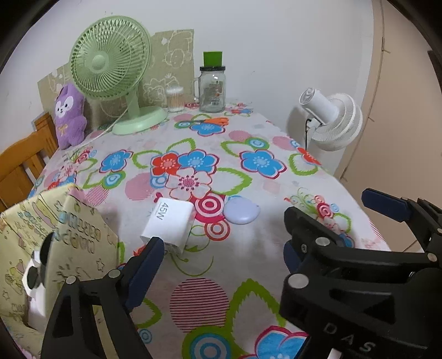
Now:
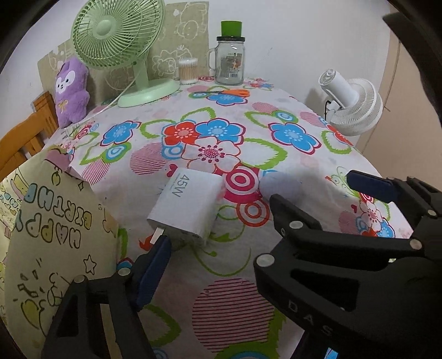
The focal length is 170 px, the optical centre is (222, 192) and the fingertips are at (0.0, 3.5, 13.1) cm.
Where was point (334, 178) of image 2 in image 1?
[293, 199]
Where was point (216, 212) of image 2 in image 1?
[189, 230]
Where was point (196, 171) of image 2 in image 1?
[174, 200]
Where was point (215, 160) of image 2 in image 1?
[191, 189]
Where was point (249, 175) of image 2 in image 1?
[217, 200]
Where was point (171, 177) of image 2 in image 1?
[156, 204]
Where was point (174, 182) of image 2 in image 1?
[158, 209]
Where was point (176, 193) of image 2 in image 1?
[159, 217]
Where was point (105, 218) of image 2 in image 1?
[108, 233]
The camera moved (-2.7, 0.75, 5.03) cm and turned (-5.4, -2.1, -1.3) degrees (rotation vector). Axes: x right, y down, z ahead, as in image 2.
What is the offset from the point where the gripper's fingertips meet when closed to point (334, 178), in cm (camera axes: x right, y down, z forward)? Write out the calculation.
In image 1: (293, 199)
Lens distortion: too large to triangulate
Depth ~ 17.6 cm
Right of the camera ~ 13.8 cm
Down from the camera ~ -1.7 cm
From the fingertips = (right, down, depth) - fingertips = (13.8, -1.7, 17.6) - (0.0, 3.5, 13.1) = (13.8, -5.2, 4.5) cm
If I closed now, would that point be between the fingertips? no
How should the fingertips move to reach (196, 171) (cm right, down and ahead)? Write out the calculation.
In image 1: (174, 200)
Lens distortion: too large to triangulate
Depth ~ 14.3 cm
Right of the camera = (x - centre x) * depth / focal length = (196 - 222) * 14.3 / 170 = -2.2 cm
Down from the camera = (y - centre y) * depth / focal length = (171 - 192) * 14.3 / 170 = -1.8 cm
From the fingertips = (right, down, depth) - fingertips = (-2.2, -1.8, 14.3) - (0.0, 3.5, 13.1) = (-2.2, -5.3, 1.2) cm
If I closed now, would that point be between the fingertips? no
